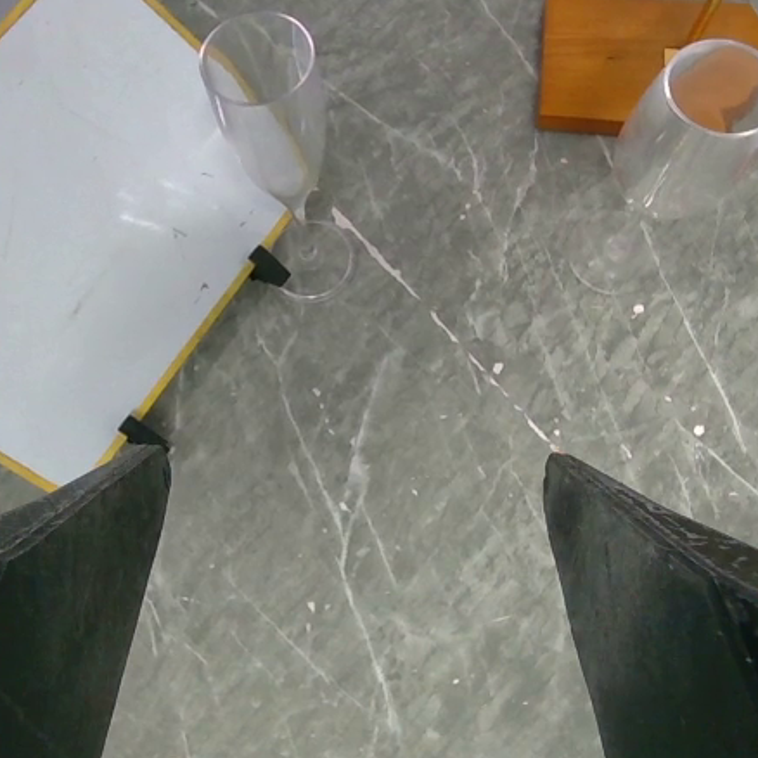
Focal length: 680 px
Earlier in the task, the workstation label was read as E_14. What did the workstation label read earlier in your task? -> The workstation label read E_14.
how far is the hand from the whiteboard located at <18, 241> at the finger tips
(in inches) -> 14.1 in
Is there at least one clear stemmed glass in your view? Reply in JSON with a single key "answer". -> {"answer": "yes"}
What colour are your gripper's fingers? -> My gripper's fingers are black.
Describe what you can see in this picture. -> Looking down between two dark gripper fingers, I see a grey marbled surface with two clear stemmed glasses, a white board with a yellow edge and black clips, and part of an orange-brown wooden object.
